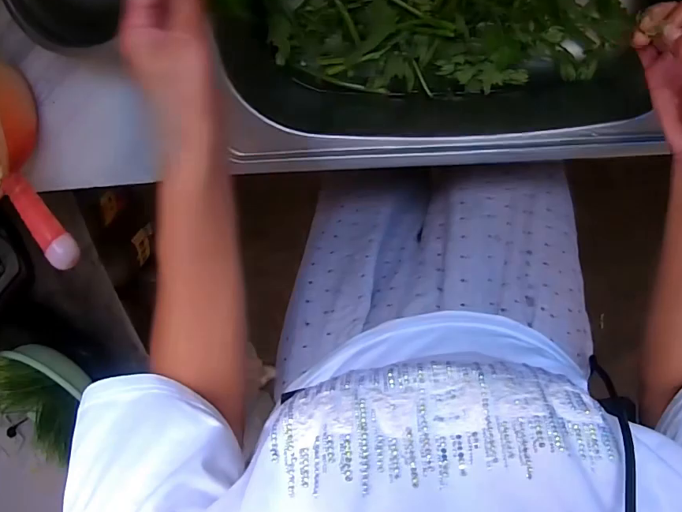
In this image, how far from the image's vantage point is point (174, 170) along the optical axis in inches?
11.40

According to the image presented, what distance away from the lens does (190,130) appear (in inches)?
10.89

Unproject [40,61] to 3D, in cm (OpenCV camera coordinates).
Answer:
(-36.0, -20.7, 45.5)

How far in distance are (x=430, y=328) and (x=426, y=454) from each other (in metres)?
0.163

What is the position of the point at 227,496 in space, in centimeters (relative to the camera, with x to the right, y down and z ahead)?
(-6.5, 13.3, 24.0)

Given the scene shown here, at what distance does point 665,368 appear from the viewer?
333mm

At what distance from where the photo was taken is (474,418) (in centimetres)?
26.3

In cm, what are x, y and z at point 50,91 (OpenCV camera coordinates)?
(-34.6, -17.4, 46.9)

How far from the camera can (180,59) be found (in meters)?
0.261

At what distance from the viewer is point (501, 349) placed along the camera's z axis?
38.5 centimetres

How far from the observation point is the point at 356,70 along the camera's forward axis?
20.29 inches

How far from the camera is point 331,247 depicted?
582 mm

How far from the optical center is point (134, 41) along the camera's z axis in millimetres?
260
